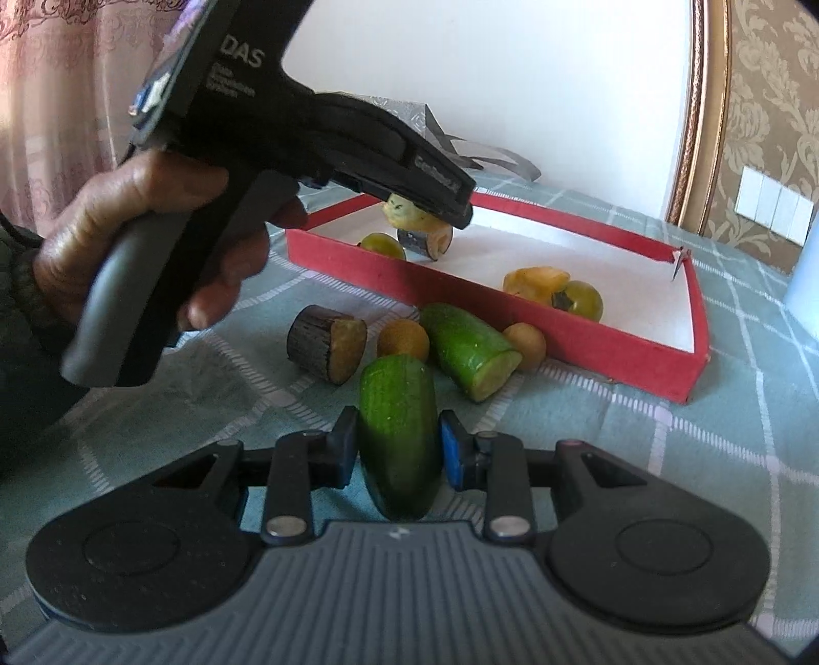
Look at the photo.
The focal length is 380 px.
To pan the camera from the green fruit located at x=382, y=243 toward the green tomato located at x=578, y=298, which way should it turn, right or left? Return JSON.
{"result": "right"}
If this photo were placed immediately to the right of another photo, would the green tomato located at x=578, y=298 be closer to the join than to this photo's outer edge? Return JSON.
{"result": "no"}
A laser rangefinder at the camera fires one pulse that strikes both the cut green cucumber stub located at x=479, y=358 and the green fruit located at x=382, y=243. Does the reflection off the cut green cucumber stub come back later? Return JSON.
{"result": "no"}
